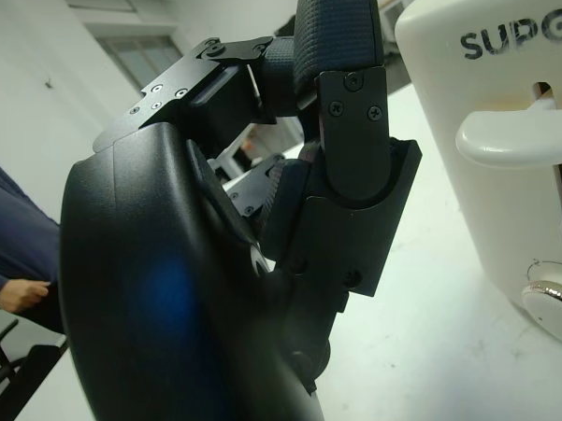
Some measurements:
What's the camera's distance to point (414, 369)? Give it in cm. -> 15.5 centimeters.
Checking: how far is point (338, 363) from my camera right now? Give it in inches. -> 7.4 inches.
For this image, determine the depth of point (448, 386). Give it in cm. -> 14.0 centimeters.
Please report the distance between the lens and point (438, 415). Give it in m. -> 0.133 meters.
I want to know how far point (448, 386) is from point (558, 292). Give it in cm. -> 7.6 centimeters.
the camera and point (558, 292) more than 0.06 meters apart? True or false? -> True.
